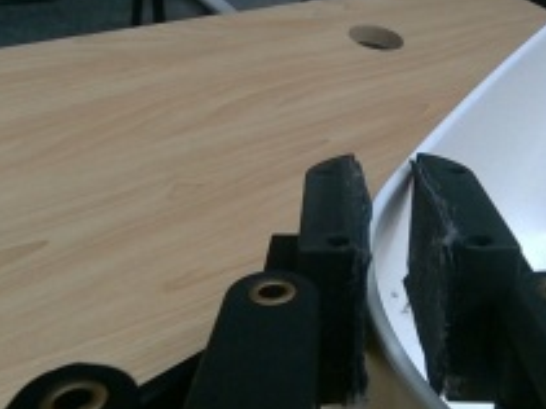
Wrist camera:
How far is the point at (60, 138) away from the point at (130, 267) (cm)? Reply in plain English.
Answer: The straight-line distance between the point at (60, 138) and the point at (130, 267) is 11.3 cm.
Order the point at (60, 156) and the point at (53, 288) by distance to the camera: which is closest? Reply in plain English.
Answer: Of the two, the point at (60, 156) and the point at (53, 288), the one nearest the camera is the point at (53, 288).
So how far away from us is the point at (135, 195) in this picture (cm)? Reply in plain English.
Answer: Judging by eye, the point at (135, 195) is 31.1 cm from the camera.
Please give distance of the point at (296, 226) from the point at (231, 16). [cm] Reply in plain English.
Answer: The real-world distance between the point at (296, 226) and the point at (231, 16) is approximately 26.4 cm.
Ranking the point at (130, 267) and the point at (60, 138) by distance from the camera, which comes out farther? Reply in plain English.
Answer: When the point at (130, 267) and the point at (60, 138) are compared by camera distance, the farther is the point at (60, 138).
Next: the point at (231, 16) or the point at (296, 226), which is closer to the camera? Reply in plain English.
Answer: Looking at the point at (231, 16) and the point at (296, 226), the camera sits closer to the point at (296, 226).
